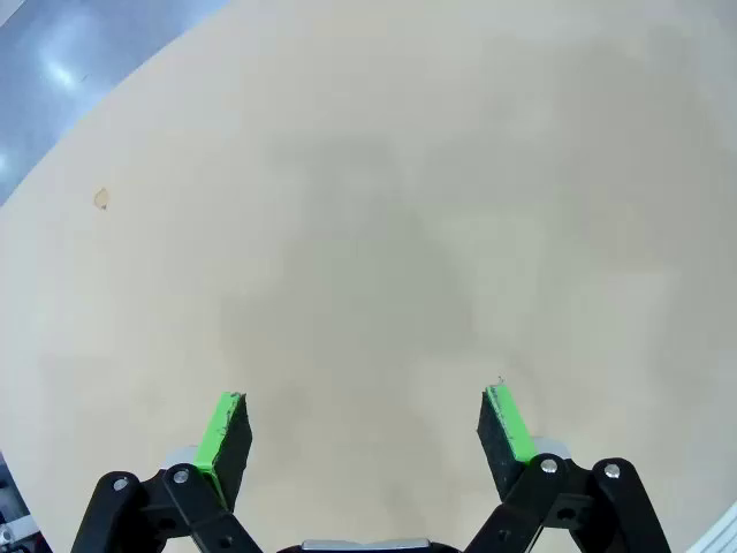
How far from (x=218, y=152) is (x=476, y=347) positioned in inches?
8.81

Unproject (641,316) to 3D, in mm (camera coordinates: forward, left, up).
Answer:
(238, -184, -22)

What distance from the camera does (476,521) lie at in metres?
0.234

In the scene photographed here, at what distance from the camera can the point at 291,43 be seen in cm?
28.9

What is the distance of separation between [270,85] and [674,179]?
1.028ft

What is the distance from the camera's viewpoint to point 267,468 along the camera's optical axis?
25.1 cm

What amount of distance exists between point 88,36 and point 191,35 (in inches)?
64.63

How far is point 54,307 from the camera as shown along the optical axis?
0.932 feet

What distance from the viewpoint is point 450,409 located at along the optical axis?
0.245 metres

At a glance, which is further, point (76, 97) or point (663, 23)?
point (76, 97)

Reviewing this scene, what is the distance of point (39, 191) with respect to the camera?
30.2 cm

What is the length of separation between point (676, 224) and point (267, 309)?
0.968ft

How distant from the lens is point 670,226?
0.796 feet

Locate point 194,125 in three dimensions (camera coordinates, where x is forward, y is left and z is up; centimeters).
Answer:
(28.8, 13.4, 12.2)

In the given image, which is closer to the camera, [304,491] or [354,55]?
[304,491]

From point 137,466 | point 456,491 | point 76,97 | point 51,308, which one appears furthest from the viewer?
point 76,97

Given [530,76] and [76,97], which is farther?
[76,97]

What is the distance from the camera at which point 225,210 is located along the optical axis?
0.905ft

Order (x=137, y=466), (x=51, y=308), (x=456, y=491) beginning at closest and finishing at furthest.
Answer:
(x=456, y=491), (x=137, y=466), (x=51, y=308)

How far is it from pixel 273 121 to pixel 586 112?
0.752 feet

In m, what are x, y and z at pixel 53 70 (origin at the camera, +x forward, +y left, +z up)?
(1.269, 1.362, 0.922)

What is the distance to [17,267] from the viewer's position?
29.5 centimetres

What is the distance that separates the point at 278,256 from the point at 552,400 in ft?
0.652
